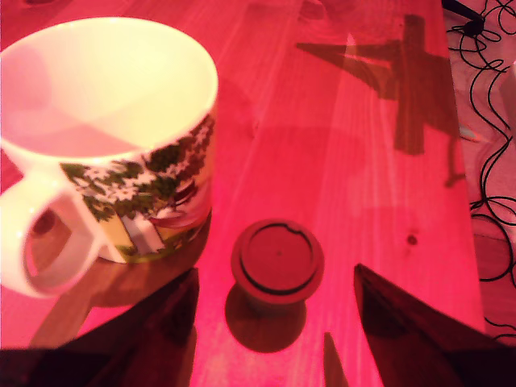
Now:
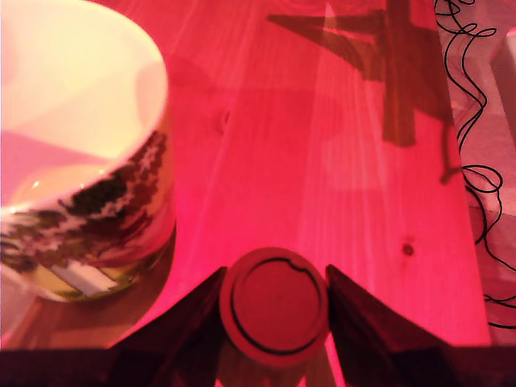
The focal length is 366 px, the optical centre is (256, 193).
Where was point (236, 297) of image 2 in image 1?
moved
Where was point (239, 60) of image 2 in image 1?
[269, 79]
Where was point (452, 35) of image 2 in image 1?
[478, 71]
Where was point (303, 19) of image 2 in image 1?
[327, 47]
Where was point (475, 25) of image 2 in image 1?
[501, 61]
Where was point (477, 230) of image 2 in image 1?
[502, 262]
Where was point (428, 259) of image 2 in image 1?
[430, 249]
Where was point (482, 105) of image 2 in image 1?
[508, 138]
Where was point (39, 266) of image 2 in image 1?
[115, 215]
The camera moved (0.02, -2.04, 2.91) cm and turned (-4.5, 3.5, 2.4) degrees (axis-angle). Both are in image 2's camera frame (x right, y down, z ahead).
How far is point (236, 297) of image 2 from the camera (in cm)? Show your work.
In image 1: it moved, so can't triangulate
Depth ≈ 10.9 cm
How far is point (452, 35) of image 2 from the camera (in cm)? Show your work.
In image 1: (478, 71)
Lens distortion: small
Without the rotation = (478, 71) rotated by (4.5, -3.5, -2.4) degrees = (449, 34)
Parallax in x = 449 - 452 = -3 px, too small to triangulate
Depth ≈ 154.6 cm
